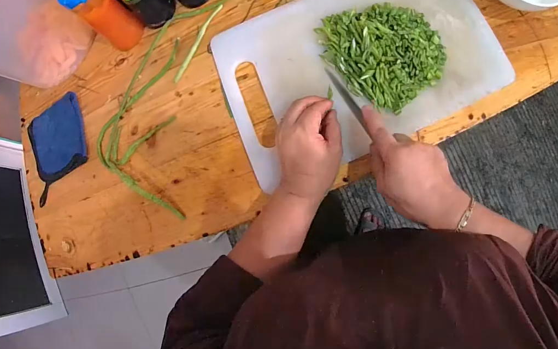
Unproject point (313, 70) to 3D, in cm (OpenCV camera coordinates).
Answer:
(4.6, -14.2, 44.2)

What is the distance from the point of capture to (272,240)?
15.24 inches

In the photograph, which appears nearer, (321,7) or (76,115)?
(321,7)

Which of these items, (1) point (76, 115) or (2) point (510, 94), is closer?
(2) point (510, 94)

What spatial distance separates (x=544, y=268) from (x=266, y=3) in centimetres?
52.2

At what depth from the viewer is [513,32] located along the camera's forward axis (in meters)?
0.395

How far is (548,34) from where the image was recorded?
14.83 inches

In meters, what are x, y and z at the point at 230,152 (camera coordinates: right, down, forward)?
(-0.068, -0.029, 0.475)

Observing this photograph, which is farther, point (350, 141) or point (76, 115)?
point (76, 115)

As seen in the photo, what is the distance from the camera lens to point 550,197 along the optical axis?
108.3 cm

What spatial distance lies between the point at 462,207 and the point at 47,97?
28.43 inches

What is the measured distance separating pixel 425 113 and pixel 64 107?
0.614 meters

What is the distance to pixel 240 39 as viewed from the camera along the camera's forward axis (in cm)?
47.3

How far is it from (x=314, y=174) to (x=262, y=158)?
0.098 m

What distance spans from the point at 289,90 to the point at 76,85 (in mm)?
416

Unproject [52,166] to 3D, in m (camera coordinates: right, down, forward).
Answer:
(-0.419, 0.008, 0.519)

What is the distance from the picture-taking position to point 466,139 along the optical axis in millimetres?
1155

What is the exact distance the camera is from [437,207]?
322 mm

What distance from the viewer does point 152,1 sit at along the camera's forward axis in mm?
460

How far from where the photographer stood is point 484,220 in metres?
0.309

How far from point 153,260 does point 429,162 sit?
3.943ft
